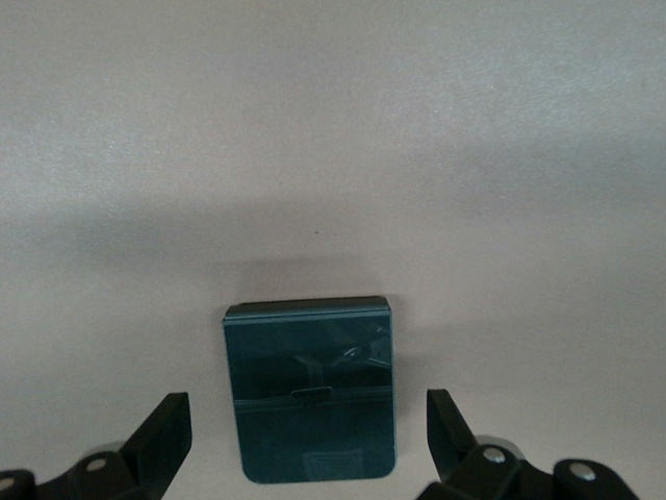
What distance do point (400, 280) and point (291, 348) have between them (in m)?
0.06

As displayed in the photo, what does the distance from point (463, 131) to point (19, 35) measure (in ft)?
0.61

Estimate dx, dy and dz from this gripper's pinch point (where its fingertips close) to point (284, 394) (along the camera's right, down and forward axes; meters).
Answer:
(-0.011, 0.002, 0.010)

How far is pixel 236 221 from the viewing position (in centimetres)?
17.6

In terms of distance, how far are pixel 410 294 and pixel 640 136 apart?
11.7cm

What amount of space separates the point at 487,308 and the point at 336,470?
100mm

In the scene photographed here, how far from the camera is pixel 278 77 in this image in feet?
0.54

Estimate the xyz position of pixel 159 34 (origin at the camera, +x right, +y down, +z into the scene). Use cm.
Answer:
(-7.1, -8.8, 16.1)

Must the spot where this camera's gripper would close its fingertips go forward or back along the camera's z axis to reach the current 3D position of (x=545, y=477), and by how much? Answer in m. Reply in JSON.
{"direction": "back", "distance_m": 0.062}

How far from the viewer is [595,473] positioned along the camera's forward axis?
0.303 ft

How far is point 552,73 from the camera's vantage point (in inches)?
6.42

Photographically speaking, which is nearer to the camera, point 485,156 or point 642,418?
point 485,156

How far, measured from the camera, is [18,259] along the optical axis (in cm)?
18.0

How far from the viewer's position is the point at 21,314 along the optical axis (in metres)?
0.18

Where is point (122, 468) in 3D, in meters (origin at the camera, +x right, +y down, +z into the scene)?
(-0.055, 0.055, 0.102)

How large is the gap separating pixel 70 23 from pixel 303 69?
0.313ft

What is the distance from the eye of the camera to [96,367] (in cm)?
19.0

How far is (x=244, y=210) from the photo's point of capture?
17.5cm

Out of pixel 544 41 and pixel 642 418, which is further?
pixel 642 418

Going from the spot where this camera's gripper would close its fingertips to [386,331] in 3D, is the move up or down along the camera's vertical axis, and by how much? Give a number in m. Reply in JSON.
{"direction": "up", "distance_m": 0.026}

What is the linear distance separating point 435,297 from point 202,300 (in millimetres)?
106

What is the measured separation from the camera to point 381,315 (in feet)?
0.55

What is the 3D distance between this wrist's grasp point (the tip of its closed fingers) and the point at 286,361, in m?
0.02

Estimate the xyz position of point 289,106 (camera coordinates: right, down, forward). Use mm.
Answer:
(-19, -60, 167)
